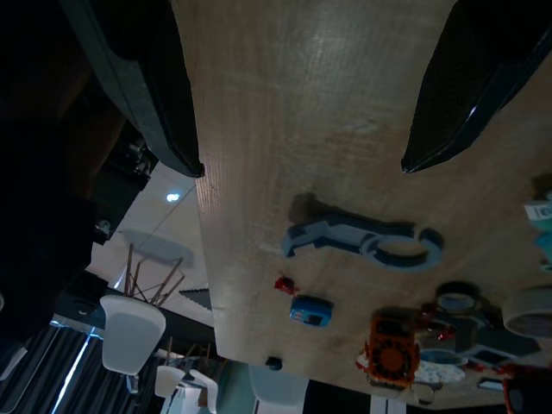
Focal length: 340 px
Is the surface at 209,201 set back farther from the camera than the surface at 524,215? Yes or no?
yes

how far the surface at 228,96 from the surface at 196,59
29 millimeters

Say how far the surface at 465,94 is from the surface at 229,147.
195 millimeters

